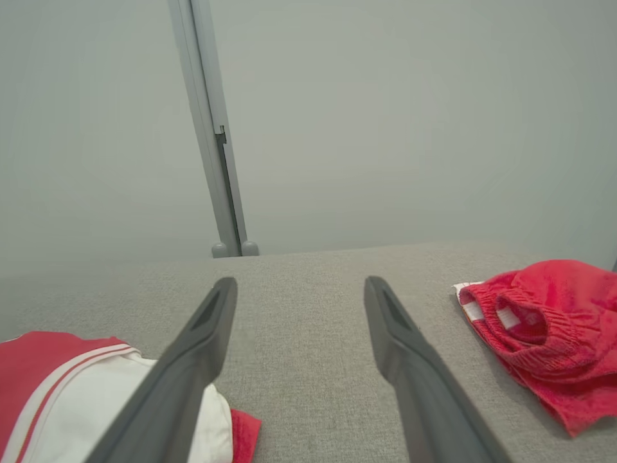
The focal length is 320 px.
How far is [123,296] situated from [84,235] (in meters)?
0.53

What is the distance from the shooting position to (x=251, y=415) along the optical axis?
207mm

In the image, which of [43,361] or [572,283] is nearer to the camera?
[43,361]

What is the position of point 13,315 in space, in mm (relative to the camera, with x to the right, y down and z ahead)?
(-334, 94, 330)

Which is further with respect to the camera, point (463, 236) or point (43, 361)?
point (463, 236)

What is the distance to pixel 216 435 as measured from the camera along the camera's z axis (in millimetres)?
170

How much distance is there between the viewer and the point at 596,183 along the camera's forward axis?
74.9 cm

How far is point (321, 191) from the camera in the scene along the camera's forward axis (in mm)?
740

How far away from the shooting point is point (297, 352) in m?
0.26

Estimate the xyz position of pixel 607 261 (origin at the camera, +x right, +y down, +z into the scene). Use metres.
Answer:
(0.786, 0.079, 0.841)

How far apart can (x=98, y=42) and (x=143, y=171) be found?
0.25 m

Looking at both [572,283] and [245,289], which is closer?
[572,283]

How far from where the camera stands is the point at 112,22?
0.59m

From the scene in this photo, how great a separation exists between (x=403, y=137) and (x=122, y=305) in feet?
2.00

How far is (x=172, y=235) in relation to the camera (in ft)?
2.53

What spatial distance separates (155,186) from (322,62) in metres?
0.44

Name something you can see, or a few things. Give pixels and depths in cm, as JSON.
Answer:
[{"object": "garment", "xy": [13, 393], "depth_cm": 17.5}]

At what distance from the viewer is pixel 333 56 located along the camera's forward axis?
62.9cm
